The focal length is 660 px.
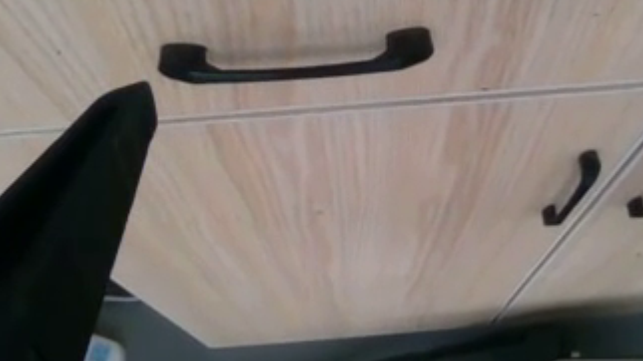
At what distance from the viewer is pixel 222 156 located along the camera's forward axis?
0.416 metres

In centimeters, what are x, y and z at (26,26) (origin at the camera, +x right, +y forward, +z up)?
(-12.5, 29.0, 6.6)

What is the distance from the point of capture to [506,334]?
1035 millimetres

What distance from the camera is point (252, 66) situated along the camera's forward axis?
0.325m

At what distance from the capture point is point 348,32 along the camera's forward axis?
0.302 metres

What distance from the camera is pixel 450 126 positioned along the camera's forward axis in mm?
393

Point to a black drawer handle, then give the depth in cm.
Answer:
(298, 72), 30.2 cm

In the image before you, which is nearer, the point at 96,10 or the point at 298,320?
the point at 96,10

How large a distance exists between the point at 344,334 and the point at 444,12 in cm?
74.8

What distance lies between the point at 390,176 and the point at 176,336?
2.324 ft

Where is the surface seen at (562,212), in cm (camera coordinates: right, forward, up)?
(18.7, 50.7, -2.4)

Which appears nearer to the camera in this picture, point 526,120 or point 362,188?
point 526,120

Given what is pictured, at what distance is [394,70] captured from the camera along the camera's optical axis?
0.304m

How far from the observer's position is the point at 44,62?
315 millimetres

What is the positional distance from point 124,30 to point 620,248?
22.05 inches

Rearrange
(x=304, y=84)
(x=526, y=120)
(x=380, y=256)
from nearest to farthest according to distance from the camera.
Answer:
(x=304, y=84)
(x=526, y=120)
(x=380, y=256)

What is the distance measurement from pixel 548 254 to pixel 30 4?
546 mm

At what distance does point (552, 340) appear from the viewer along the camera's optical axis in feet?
3.391
